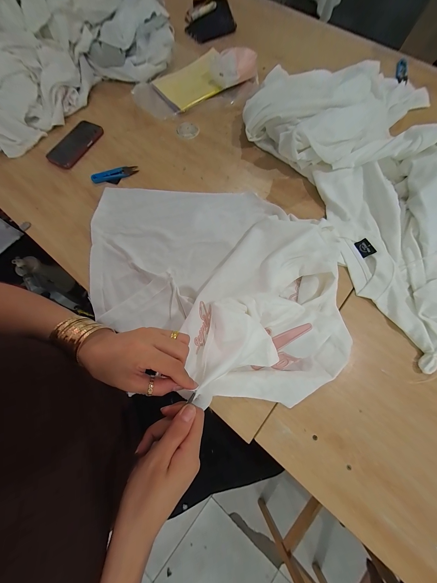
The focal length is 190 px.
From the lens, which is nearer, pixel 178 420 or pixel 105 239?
pixel 178 420

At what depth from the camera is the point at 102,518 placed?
19.6 centimetres

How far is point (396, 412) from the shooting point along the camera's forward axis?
346 millimetres

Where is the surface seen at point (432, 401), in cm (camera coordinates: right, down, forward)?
(38.8, 19.8, 34.7)

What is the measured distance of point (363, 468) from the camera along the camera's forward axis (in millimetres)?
322

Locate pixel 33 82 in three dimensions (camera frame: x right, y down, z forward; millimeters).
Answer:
(-504, -569, 523)

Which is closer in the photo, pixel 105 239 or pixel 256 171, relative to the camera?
pixel 105 239

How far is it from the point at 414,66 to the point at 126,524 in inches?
47.06

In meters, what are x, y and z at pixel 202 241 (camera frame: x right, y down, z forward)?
(-0.038, -0.115, 0.448)

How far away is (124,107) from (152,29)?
0.776 feet

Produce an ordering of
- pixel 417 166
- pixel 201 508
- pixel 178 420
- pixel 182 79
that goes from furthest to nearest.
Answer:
pixel 201 508 > pixel 182 79 > pixel 417 166 > pixel 178 420

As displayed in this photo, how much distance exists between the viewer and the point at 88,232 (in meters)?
0.462

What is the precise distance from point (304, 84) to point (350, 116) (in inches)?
5.34

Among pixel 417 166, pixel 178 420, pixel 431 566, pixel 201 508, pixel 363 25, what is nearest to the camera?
pixel 178 420

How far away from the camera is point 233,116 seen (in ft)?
1.850

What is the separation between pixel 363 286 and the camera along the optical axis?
0.407 m

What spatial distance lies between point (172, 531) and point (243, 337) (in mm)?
1266

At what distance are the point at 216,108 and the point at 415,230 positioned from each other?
61.5 centimetres

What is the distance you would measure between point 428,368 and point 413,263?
203mm

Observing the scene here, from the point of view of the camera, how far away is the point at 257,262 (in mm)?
398

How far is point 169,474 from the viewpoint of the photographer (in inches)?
6.89

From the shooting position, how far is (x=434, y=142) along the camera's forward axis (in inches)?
15.34

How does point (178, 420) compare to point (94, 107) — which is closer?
point (178, 420)
